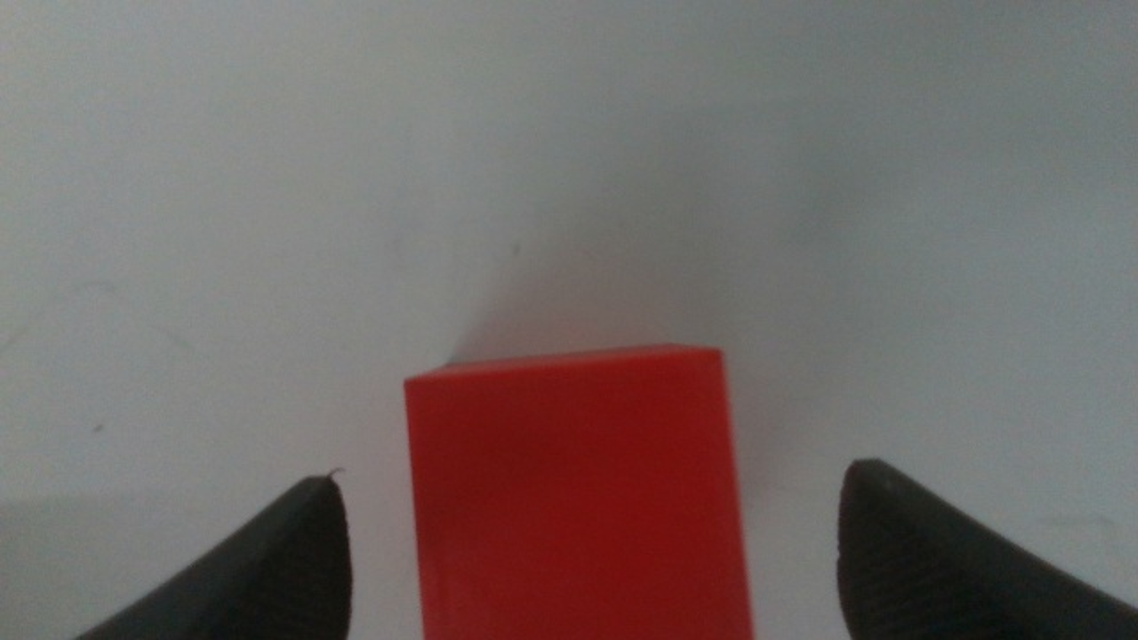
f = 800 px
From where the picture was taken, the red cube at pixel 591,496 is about 121 millimetres away.
